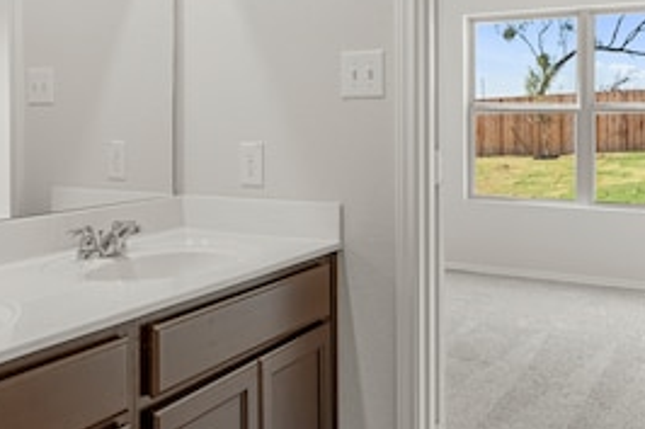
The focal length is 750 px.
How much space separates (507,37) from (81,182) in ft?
14.2

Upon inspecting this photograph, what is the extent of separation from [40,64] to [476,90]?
14.4 feet

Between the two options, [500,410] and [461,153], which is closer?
[500,410]

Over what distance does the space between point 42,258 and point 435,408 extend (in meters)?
1.07

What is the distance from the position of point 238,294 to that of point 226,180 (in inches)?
23.6

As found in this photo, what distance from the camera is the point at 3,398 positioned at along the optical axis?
44.7 inches

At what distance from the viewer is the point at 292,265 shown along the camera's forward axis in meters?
1.82

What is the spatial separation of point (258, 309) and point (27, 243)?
0.60 meters

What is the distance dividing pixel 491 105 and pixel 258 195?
3986mm

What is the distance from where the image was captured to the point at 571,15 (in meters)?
5.30

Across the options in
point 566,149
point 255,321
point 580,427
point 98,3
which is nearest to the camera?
point 255,321

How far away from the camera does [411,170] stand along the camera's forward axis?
74.2 inches

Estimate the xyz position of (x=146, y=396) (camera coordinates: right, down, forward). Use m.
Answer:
(-0.33, 0.33, 1.42)

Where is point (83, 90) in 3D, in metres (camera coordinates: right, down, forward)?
(-0.65, -0.34, 2.00)

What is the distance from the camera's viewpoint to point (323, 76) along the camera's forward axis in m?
1.97

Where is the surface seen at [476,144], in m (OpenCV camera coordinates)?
(1.19, -0.56, 5.86)

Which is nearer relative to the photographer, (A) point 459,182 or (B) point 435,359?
(B) point 435,359

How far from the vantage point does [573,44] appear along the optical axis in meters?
5.38

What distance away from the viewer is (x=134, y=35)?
6.89 ft

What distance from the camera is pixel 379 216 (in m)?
1.95

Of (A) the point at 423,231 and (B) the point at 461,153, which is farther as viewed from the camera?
(B) the point at 461,153

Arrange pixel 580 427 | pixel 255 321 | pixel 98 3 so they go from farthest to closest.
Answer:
pixel 580 427 → pixel 98 3 → pixel 255 321

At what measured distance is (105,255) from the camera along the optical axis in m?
1.86
